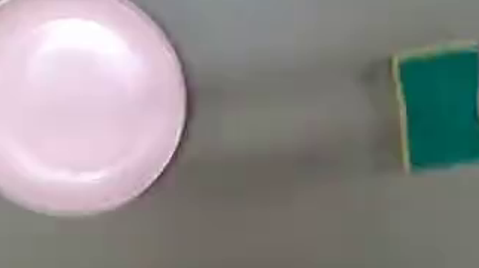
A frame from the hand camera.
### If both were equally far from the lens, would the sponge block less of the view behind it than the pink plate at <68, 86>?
yes

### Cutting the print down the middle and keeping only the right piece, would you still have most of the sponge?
yes

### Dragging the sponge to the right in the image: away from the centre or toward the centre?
away from the centre

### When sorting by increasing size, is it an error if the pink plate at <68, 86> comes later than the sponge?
no

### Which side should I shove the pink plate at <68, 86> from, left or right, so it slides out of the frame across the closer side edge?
right

